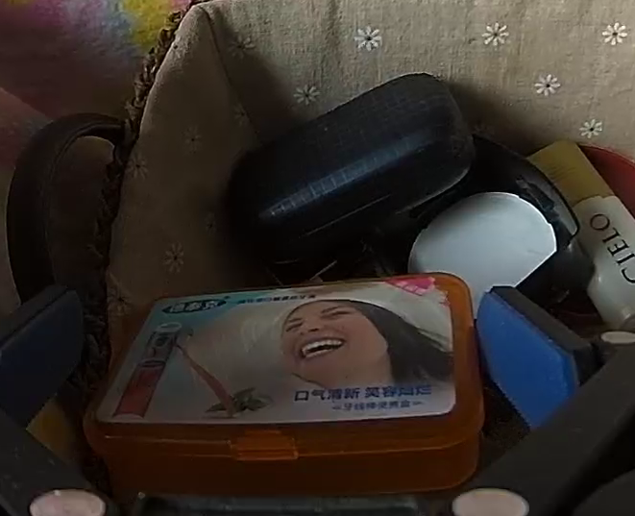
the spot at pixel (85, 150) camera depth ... 201 mm
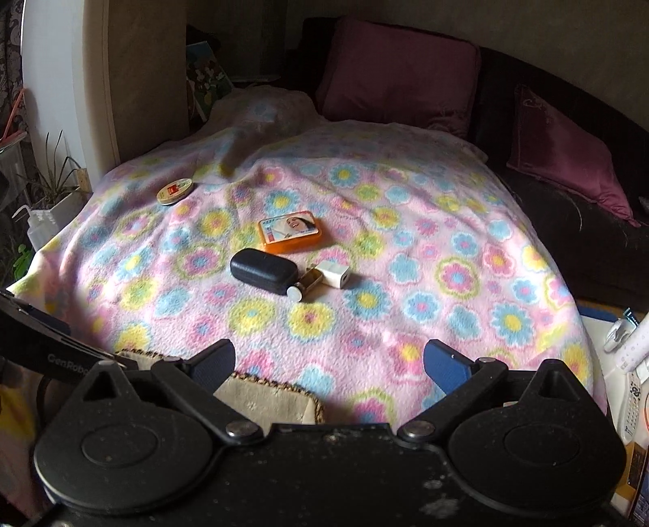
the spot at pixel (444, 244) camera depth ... 447 mm
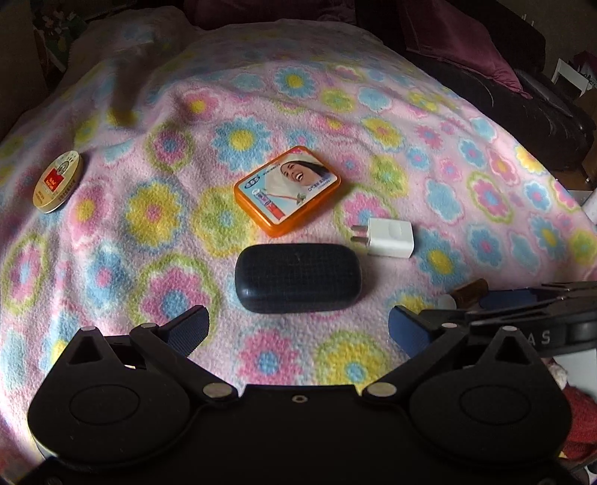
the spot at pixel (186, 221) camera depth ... 218 mm
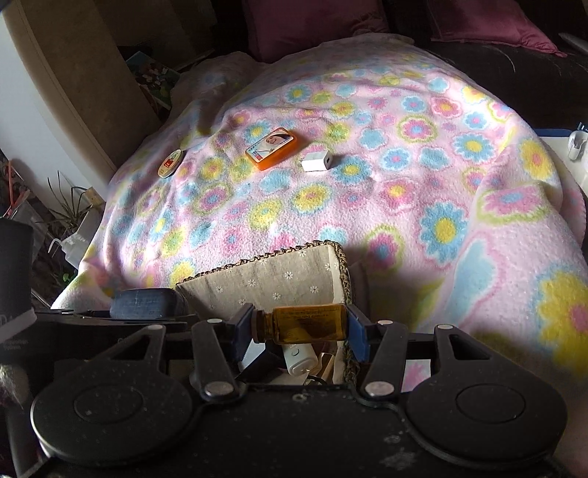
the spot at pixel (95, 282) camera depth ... 322 mm
